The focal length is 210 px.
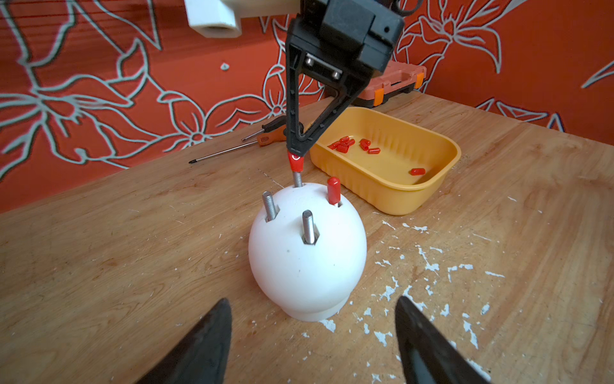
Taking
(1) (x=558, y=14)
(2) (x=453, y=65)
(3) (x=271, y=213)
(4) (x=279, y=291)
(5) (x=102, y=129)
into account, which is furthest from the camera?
(2) (x=453, y=65)

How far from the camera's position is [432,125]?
1.712ft

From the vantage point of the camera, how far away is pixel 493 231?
0.294 metres

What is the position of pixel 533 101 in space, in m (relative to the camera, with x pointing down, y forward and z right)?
(-0.201, 0.551, 0.572)

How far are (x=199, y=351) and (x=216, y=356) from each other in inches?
0.66

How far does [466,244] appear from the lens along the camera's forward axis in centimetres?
28.2

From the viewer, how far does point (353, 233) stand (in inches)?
7.55

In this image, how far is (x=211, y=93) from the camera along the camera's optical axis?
0.523 metres

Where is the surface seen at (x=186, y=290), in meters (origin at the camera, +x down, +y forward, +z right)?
(0.118, 0.260, -0.150)

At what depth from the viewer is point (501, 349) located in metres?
0.200

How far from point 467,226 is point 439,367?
30.2 centimetres

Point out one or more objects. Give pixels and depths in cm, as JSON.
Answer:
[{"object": "yellow tray", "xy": [432, 186], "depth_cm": 29.7}, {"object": "red screw protection sleeve", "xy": [333, 190], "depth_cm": 19.3}, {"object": "white dome", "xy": [307, 253], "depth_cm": 17.4}]

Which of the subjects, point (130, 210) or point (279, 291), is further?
point (130, 210)

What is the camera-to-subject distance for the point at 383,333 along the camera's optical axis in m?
0.215

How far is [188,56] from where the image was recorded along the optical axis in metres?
0.463

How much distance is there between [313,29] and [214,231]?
283 millimetres

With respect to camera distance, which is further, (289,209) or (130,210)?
(130,210)

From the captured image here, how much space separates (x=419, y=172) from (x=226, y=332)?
1.246 ft
